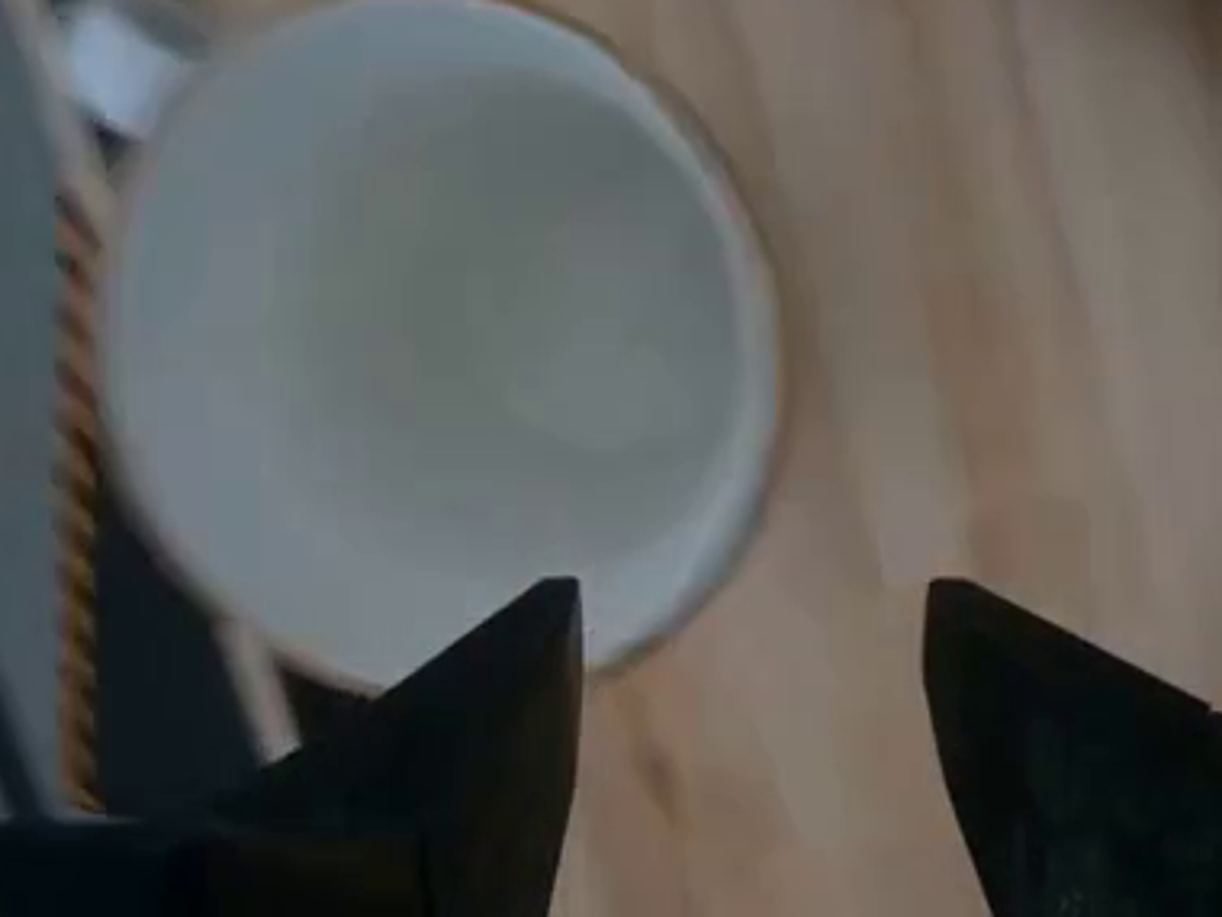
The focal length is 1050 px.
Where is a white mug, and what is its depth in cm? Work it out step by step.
Pixel: (438, 326)
Edge pixels: (101, 349), (771, 288)
Apparent size = sqrt((771 - 101)**2 + (349 - 288)**2) = 673 px
Real size ~ 15.1 cm
Depth = focal length * real size / apparent size = 1050 * 15.1 / 673 = 23.6 cm
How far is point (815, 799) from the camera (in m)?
0.251
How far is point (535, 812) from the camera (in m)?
0.082
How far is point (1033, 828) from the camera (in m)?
0.082
